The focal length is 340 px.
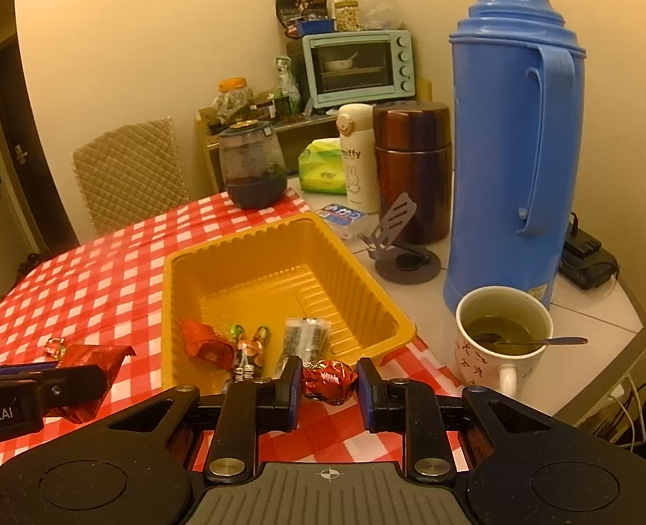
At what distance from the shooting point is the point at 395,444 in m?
0.257

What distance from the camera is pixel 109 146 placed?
1.104m

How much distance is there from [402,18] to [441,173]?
118.2 cm

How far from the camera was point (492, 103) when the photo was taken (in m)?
0.234

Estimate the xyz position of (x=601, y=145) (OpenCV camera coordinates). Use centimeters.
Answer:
(65.8, -29.0, 60.5)

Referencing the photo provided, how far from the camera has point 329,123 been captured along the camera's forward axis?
1.302m

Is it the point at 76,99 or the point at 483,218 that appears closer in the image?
the point at 483,218

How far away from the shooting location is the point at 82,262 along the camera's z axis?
633mm

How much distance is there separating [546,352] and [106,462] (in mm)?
380

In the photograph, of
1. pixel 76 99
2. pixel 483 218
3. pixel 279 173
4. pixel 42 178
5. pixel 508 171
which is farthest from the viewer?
pixel 42 178

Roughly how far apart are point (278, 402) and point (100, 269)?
2.142 ft

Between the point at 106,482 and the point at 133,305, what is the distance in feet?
1.619

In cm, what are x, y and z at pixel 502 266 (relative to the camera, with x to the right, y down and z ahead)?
(17.1, 0.2, 30.3)

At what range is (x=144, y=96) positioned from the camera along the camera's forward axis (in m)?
1.237

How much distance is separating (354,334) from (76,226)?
1594 mm

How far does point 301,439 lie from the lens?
273mm

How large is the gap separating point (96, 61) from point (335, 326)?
1.527m

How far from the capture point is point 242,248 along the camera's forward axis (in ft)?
1.522

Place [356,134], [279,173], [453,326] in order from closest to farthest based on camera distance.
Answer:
[453,326] → [356,134] → [279,173]

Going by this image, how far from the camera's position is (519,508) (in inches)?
1.54

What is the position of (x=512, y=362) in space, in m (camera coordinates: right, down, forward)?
(0.144, 0.075, 0.231)

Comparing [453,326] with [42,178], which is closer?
[453,326]

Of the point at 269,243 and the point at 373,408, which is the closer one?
the point at 373,408
